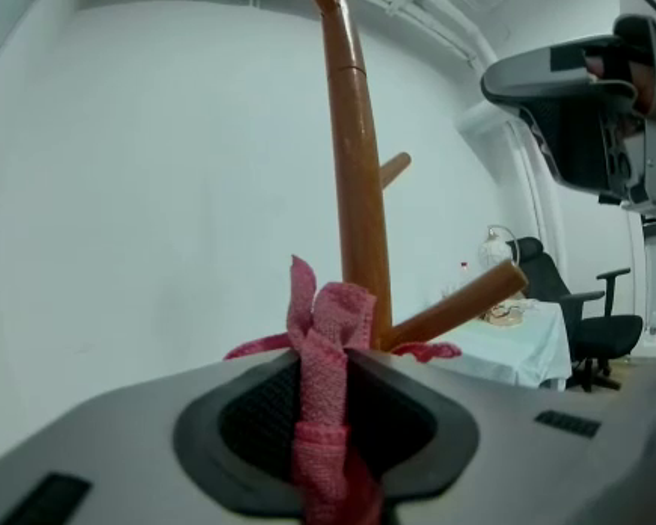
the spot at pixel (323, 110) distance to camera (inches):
35.2
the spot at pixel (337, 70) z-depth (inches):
5.4
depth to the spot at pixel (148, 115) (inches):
22.6
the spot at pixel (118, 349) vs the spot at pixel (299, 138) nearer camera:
spot at pixel (118, 349)
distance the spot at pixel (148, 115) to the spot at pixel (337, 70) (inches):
34.0
